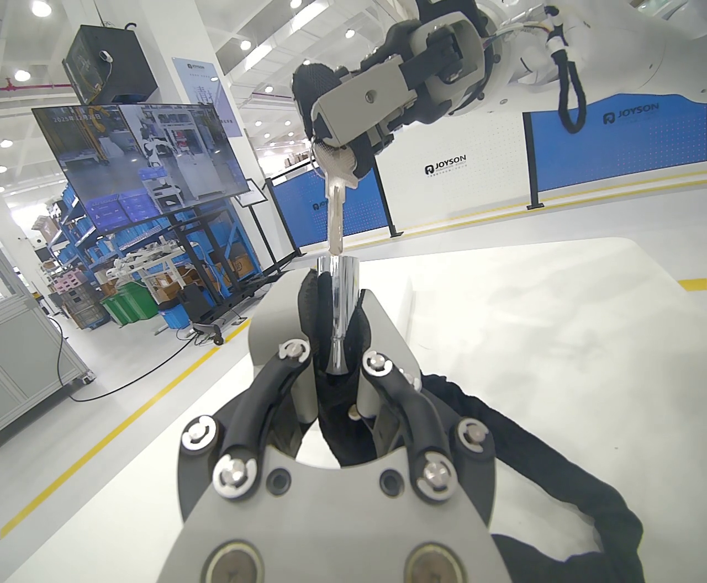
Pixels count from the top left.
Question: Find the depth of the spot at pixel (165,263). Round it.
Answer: About 2.5 meters

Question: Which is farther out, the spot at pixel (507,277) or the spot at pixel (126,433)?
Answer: The spot at pixel (126,433)

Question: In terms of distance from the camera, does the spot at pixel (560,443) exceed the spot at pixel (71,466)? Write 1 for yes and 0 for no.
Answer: 0

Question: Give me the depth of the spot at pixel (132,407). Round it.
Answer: About 1.6 meters

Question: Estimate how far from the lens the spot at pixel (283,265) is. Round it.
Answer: About 3.7 meters

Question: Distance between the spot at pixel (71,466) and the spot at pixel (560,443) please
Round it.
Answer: About 2.1 meters

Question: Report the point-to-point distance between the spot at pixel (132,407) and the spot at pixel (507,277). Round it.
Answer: About 2.2 meters

